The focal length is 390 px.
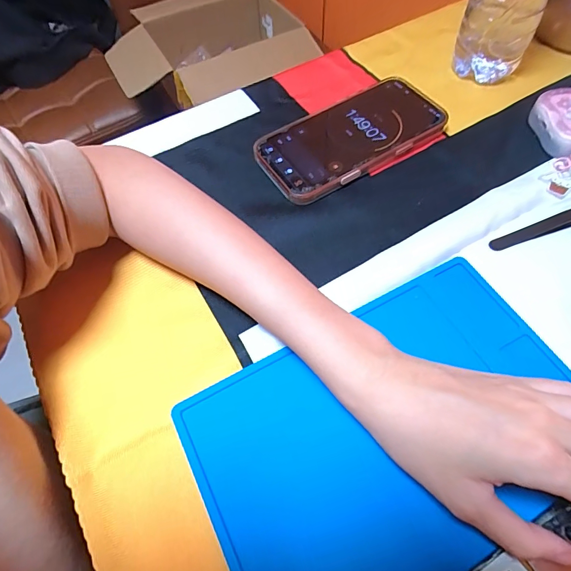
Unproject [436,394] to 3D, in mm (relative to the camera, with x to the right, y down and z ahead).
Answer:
(77, 56, 202)

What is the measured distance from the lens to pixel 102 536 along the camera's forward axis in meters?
0.22

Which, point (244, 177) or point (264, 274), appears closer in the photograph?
point (264, 274)

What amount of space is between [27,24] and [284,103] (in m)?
0.92

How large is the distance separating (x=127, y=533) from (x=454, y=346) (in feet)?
0.74

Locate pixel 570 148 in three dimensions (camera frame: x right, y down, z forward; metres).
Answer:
(0.234, -0.113, 0.323)

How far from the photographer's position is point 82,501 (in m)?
0.23

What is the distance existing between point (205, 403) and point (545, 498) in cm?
19.6

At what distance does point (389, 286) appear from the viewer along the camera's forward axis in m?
0.28

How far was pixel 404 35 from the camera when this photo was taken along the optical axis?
0.44m

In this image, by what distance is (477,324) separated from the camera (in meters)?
0.27

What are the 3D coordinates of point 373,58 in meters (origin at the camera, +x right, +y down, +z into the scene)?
(0.092, -0.239, 0.414)

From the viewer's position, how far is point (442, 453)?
0.623 feet

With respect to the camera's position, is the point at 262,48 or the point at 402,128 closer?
the point at 402,128

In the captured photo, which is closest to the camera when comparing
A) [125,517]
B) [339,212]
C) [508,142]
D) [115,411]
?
[125,517]

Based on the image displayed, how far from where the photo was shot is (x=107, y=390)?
0.26 meters

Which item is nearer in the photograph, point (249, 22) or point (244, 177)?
point (244, 177)

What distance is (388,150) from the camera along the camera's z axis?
0.33 meters

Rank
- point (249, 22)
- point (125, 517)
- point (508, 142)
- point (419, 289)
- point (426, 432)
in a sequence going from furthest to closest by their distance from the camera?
point (249, 22), point (508, 142), point (419, 289), point (125, 517), point (426, 432)

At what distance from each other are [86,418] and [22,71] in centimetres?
111.6

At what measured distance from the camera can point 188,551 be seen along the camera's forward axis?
0.21 metres

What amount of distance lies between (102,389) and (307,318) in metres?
0.15

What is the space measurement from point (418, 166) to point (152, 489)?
0.32 meters
